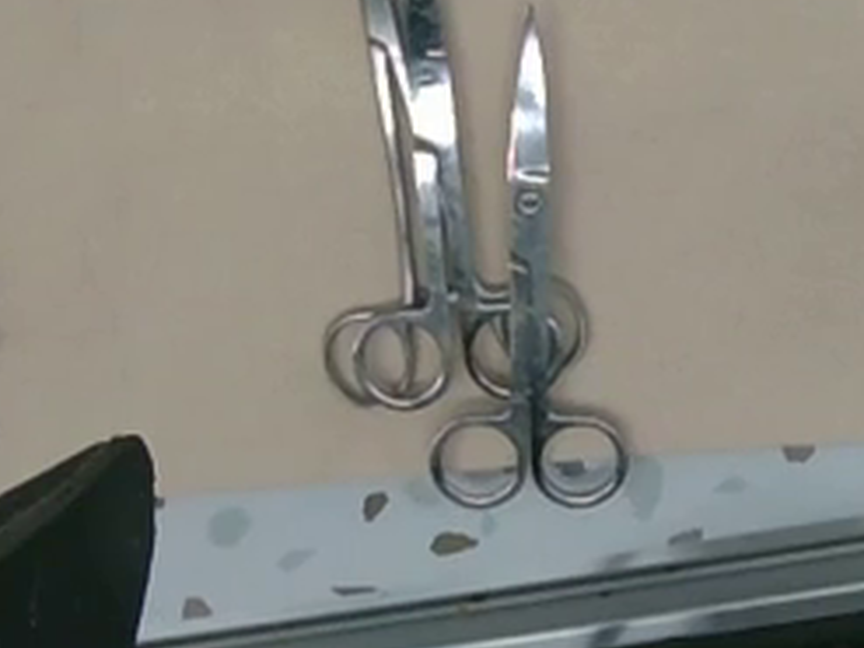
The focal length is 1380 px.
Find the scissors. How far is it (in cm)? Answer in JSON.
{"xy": [554, 446], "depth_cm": 37.9}
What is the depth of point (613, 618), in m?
0.40
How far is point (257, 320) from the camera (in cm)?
36.4
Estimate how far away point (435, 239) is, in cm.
35.6
